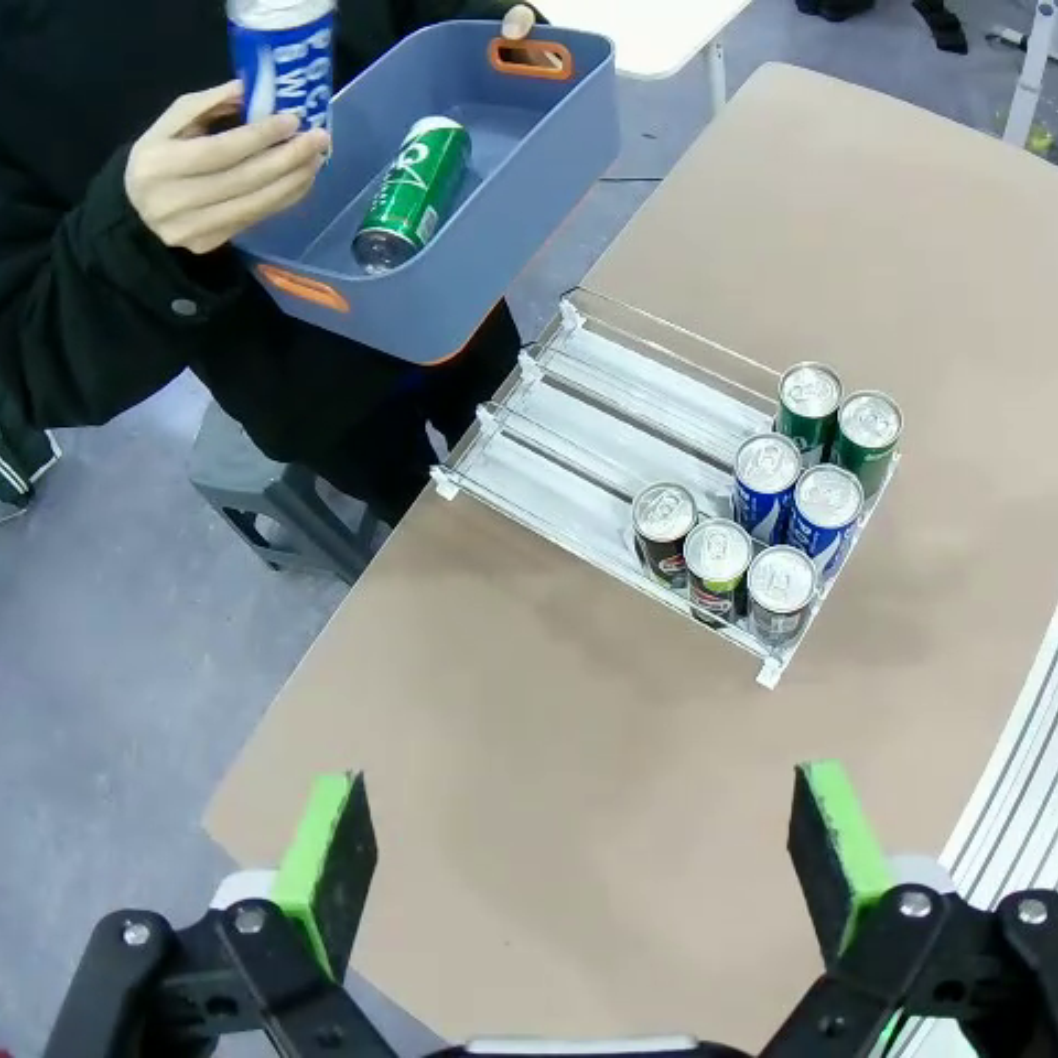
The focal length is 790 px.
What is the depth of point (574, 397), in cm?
79.7
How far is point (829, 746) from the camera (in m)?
0.637
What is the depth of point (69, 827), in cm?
161.8
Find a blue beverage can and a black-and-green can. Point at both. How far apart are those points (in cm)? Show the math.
Blue beverage can: pixel (768, 461), depth ≈ 58.8 cm
Black-and-green can: pixel (871, 417), depth ≈ 58.7 cm
Difference in the image plane ≈ 9.2 cm
Depth difference = 58.8 - 58.7 = 0.1 cm
Straight-line distance = √(difference in the image plane² + depth difference²) = √(9.2² + 0.1²) = 9.2 cm
